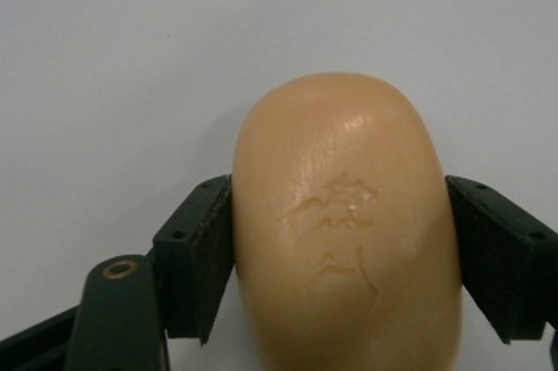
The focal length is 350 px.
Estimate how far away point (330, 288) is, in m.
0.074
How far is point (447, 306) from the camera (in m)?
0.079
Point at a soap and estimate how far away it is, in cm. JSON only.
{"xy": [343, 231], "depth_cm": 7.6}
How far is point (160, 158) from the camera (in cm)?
12.9
